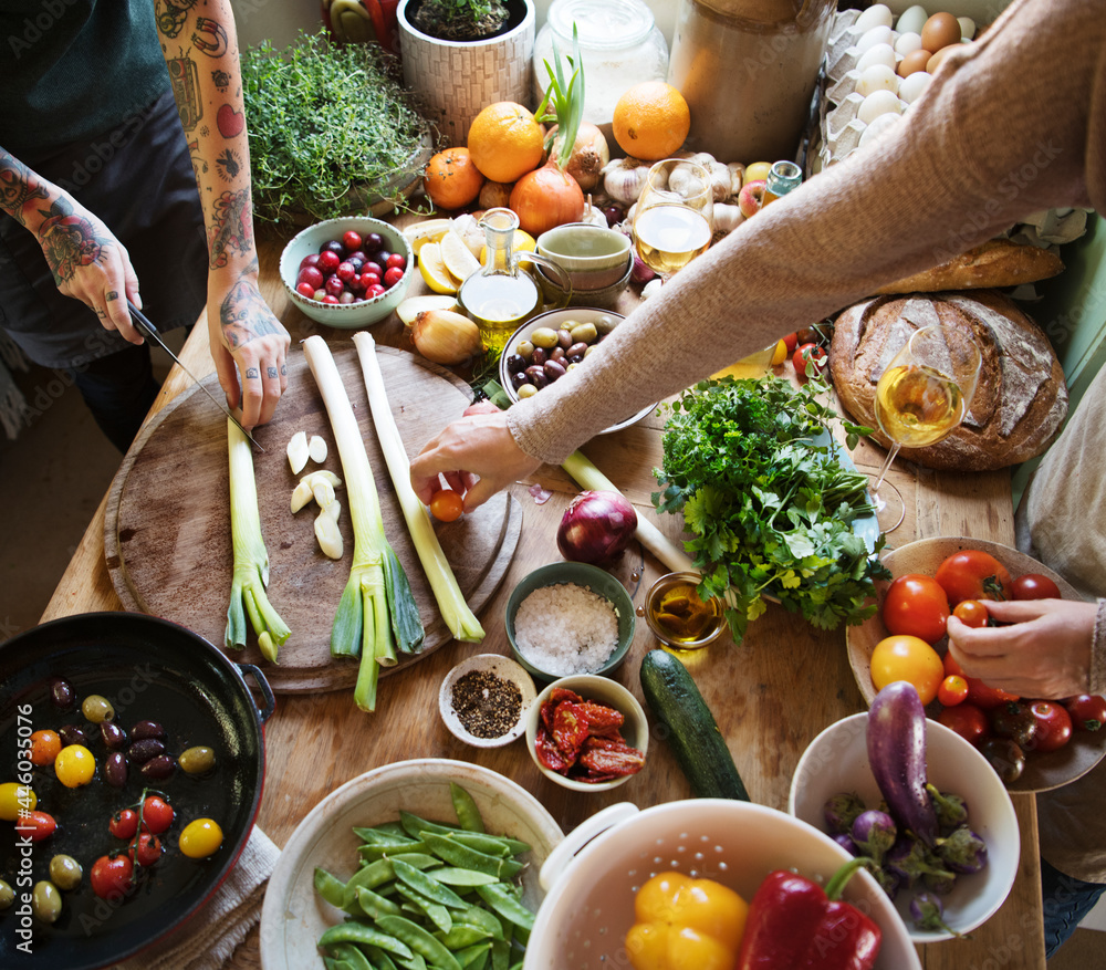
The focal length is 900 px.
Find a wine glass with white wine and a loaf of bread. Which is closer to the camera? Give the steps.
Wine glass with white wine: at (922, 400), depth ≈ 84.6 cm
Loaf of bread: at (1000, 387), depth ≈ 94.3 cm
Compare the depths: 84.6 < 94.3
Closer to the camera: wine glass with white wine
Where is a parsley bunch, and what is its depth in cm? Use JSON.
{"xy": [768, 500], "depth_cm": 80.7}
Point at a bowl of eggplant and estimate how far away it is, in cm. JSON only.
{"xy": [913, 812], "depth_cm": 63.9}
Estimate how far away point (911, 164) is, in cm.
63.3
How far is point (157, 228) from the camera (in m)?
1.16
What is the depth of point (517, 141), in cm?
116.0
